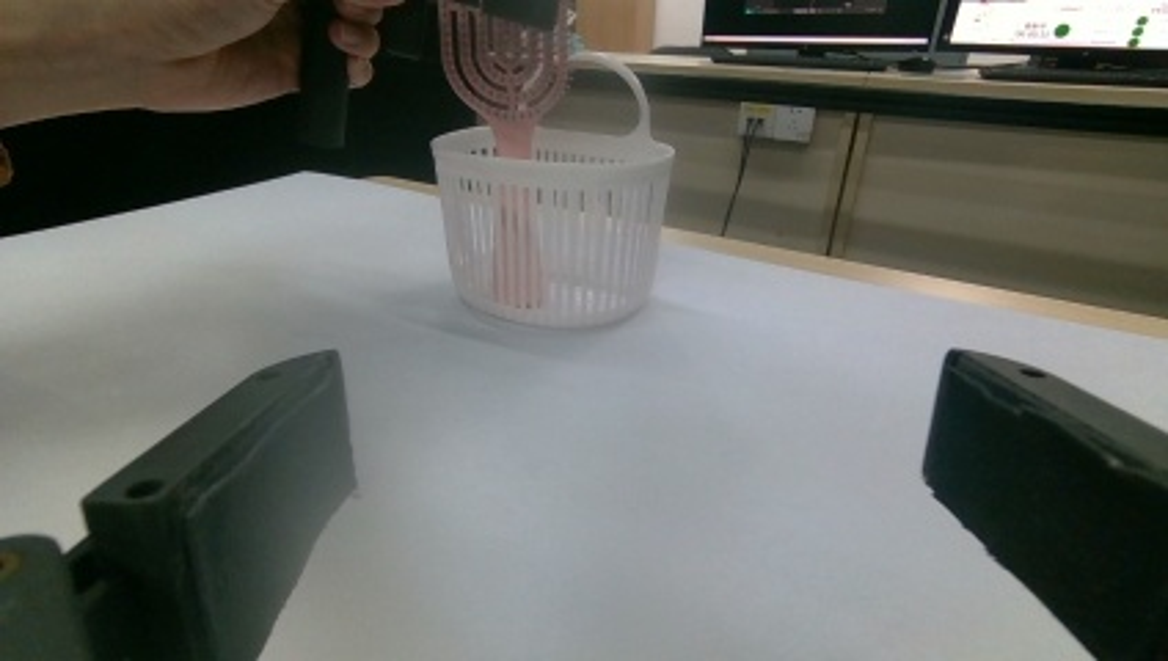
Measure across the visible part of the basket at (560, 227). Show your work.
Actual span ≈ 12.8 cm
Opposite edges: (441, 209), (668, 178)
Apparent span = √((668 − 441)² + (209 − 178)²) = 229 px
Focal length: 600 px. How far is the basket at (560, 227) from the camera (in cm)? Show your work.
Distance = focal length × actual span / apparent span = 600 × 12.8 / 229 = 33.5 cm
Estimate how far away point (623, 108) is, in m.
1.572
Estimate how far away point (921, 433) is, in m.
0.259
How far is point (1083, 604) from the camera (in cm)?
6.6
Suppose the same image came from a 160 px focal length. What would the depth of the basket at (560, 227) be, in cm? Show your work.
Distance = focal length × actual span / apparent span = 160 × 12.8 / 229 = 8.9 cm
